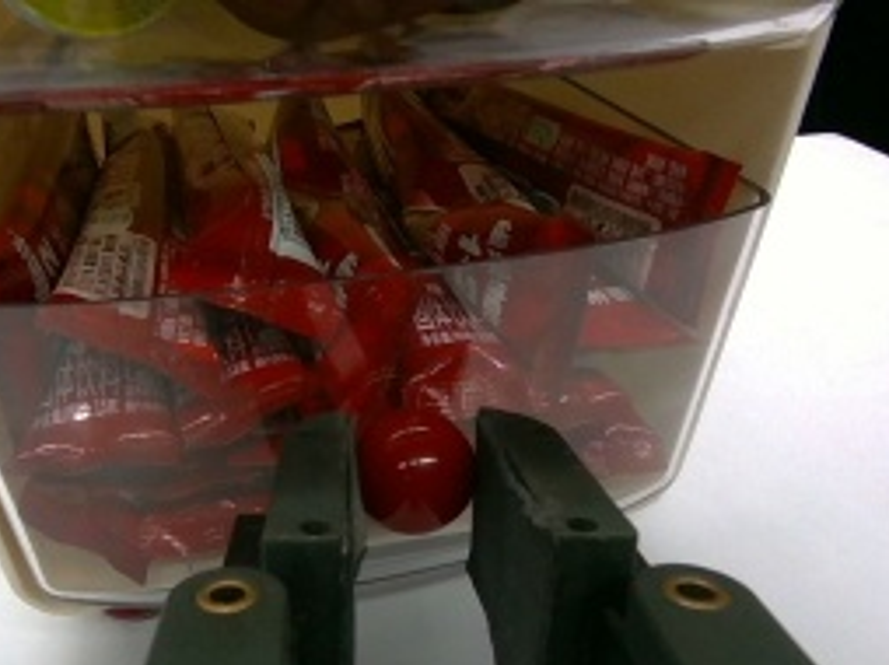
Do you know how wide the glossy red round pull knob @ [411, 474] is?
Approximately 1.3 centimetres

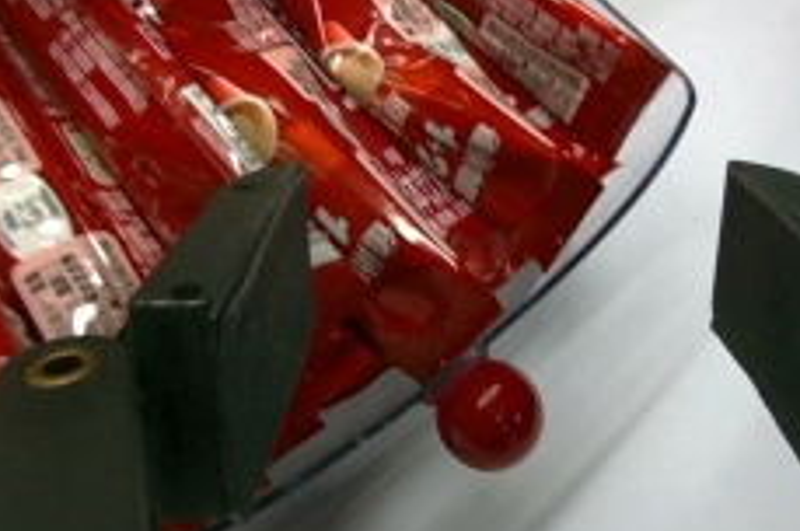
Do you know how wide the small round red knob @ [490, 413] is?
Approximately 1.8 centimetres

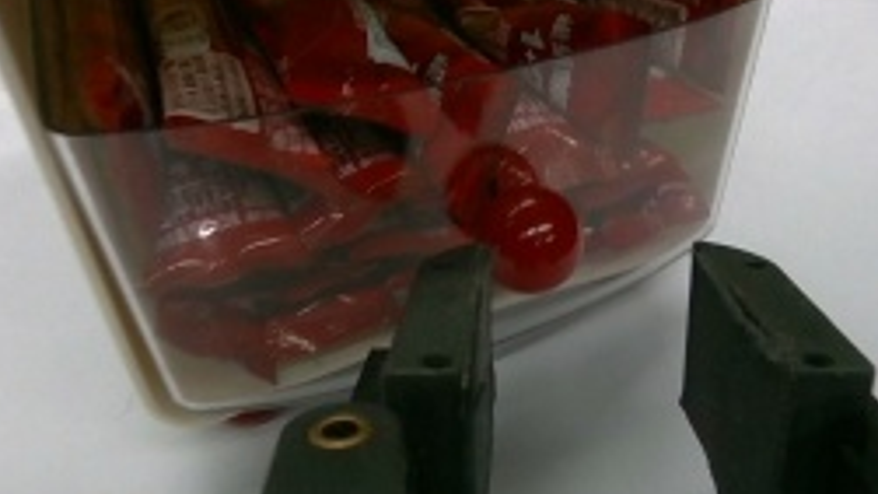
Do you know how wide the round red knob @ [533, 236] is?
Approximately 1.2 centimetres

